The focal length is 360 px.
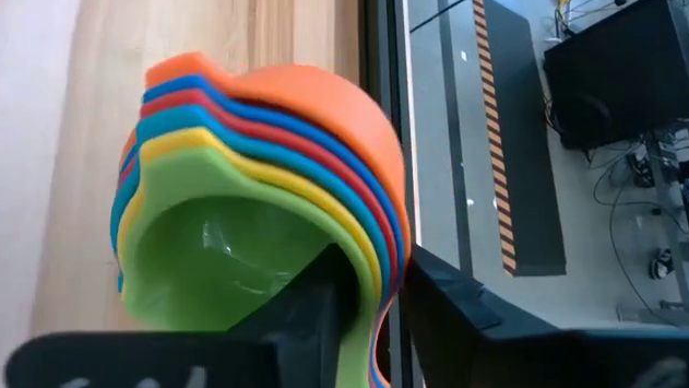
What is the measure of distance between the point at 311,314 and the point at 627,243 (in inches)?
110.83

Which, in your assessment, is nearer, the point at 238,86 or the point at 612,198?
the point at 238,86

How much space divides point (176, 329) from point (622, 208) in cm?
284.2

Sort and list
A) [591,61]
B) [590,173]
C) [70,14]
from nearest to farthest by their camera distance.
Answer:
[70,14] → [591,61] → [590,173]

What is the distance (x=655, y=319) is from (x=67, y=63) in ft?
9.28

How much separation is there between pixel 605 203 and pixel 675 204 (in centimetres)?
32.0

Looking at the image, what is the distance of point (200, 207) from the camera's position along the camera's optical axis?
102mm

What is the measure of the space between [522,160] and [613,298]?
1.00 meters

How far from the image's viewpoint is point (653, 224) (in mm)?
2373

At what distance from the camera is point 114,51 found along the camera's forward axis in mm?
141

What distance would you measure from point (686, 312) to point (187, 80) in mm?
2776

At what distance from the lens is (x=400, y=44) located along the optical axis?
0.20 meters

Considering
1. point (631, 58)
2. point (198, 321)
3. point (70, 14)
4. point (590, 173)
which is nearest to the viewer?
point (198, 321)

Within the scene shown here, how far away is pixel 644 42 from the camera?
172.3cm

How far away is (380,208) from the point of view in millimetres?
83

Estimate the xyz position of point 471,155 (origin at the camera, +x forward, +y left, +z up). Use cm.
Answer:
(162.0, -58.0, 17.4)

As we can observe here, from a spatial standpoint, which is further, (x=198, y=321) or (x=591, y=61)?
(x=591, y=61)

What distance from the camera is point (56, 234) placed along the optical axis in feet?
0.40

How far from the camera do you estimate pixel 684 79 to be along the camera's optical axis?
1.60 metres

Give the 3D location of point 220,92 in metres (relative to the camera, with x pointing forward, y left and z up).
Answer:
(0.076, 0.027, 0.022)

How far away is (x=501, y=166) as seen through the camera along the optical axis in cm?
172.4

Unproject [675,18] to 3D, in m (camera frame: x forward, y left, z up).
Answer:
(1.655, -1.549, 0.822)

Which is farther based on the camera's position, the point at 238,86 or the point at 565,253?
the point at 565,253
